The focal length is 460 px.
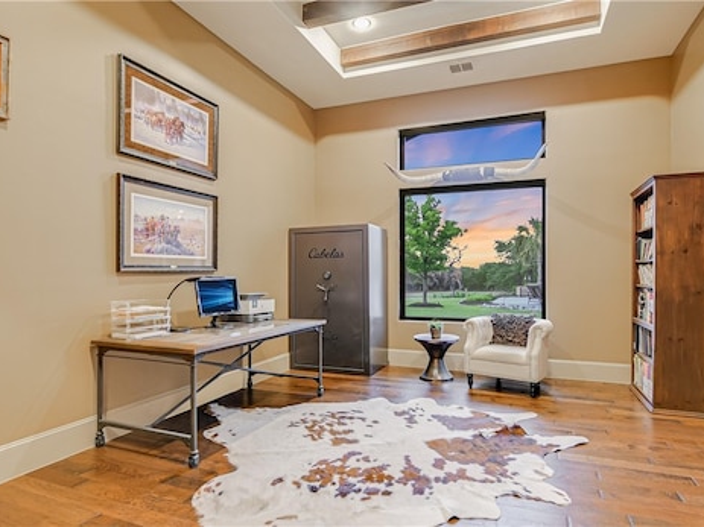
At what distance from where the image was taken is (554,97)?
5.13 metres

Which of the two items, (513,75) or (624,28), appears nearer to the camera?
(624,28)

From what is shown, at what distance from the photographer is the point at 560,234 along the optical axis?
5.07 meters

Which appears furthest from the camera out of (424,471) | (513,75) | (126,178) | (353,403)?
(513,75)

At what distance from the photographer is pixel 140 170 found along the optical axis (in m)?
3.41

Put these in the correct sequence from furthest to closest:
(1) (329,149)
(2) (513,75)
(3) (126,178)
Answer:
(1) (329,149), (2) (513,75), (3) (126,178)

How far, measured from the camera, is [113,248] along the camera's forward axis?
10.5 ft

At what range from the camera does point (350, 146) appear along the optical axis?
19.6 feet

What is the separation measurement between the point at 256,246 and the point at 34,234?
90.6 inches

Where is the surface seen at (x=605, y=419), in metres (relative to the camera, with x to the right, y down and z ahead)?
(1.99, 1.23, 3.61)

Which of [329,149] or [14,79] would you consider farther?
[329,149]

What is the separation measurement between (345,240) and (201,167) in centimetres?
184

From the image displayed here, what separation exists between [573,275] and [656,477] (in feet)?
9.10

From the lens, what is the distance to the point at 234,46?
175 inches

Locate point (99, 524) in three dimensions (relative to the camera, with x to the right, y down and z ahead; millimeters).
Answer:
(-1150, 1191, 2080)

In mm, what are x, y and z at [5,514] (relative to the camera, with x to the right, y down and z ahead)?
(-1662, 1202, 2187)

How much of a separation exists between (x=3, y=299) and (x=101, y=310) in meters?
0.62

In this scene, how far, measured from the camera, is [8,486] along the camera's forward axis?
247 centimetres

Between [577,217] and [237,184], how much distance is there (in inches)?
143

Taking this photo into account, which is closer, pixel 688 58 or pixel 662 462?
pixel 662 462

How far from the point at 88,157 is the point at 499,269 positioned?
4.31 meters

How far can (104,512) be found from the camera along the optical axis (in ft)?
7.18

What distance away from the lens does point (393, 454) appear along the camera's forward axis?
2.85m
